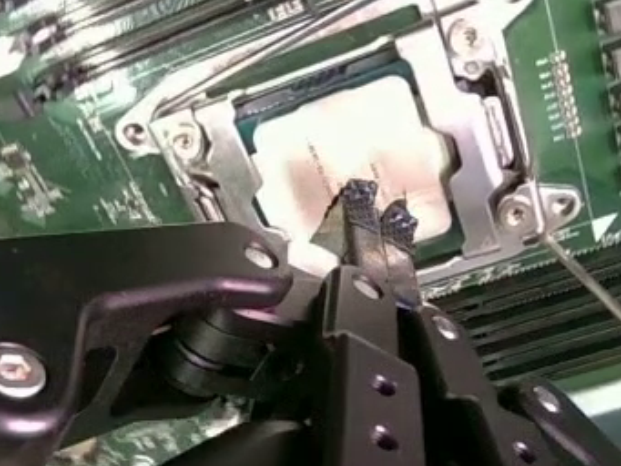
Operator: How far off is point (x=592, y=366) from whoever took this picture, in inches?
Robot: 8.2 inches.
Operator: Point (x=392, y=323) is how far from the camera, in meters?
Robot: 0.114 meters.
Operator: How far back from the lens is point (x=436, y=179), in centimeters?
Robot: 17.6 centimeters.
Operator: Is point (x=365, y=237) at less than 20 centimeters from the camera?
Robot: Yep.
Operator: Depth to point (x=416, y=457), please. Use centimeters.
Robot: 8.0 centimeters.
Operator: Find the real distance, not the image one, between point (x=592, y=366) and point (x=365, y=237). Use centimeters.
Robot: 10.3 centimeters.
